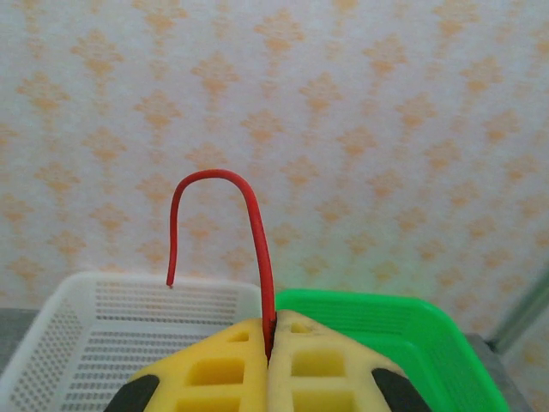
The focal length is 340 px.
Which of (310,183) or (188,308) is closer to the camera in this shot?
(310,183)

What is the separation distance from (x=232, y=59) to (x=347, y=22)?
14.9 cm

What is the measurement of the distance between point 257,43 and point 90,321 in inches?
21.27

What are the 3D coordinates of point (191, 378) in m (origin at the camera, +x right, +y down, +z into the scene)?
(-0.015, 0.033, 0.064)

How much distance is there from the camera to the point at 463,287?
698 millimetres

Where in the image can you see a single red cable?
(259, 240)

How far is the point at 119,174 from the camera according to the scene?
1.634 ft

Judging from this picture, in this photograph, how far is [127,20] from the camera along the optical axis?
0.39 m

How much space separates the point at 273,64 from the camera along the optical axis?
1.424 ft

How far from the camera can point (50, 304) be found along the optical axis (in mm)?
517

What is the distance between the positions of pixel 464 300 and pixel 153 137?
27.58 inches

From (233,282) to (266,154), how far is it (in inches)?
10.33

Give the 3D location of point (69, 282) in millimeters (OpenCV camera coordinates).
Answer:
(-334, 126, 555)

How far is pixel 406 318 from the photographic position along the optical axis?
696 millimetres

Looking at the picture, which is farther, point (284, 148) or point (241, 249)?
point (241, 249)

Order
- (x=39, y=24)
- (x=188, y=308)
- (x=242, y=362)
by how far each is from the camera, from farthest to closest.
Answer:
(x=188, y=308) → (x=39, y=24) → (x=242, y=362)

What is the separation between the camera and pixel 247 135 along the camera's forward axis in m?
0.48

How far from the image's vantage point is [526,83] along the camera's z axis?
1.549ft
